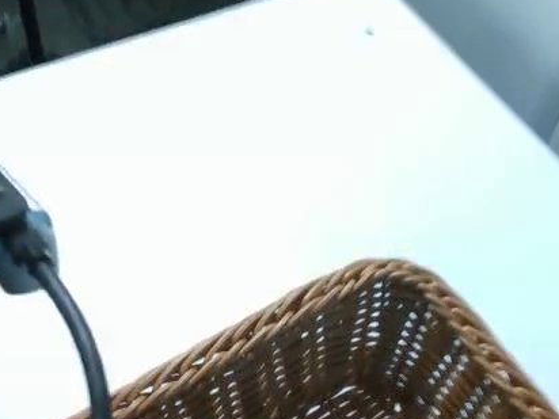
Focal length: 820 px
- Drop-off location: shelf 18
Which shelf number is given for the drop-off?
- Shelf 18
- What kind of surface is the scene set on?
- It is a plain white tabletop.
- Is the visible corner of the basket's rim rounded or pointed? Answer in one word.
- Rounded
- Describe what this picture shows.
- A brown woven basket sits on a white surface, with a dark cable running from a device at the left edge.
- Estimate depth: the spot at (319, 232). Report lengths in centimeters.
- 63.0 centimeters.
